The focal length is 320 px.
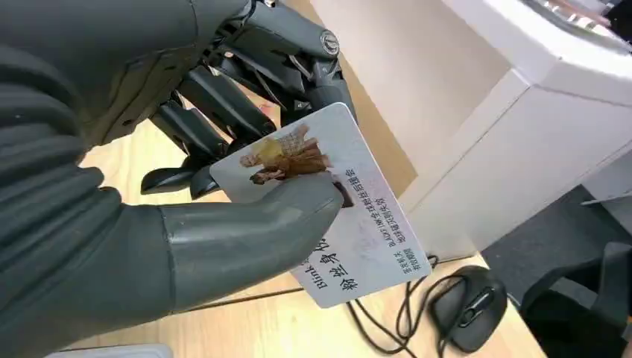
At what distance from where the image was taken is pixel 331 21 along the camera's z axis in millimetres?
611

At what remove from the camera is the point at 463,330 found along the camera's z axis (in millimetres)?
300

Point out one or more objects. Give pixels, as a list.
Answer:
- card (339, 216)

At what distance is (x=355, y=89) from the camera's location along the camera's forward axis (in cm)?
54.9
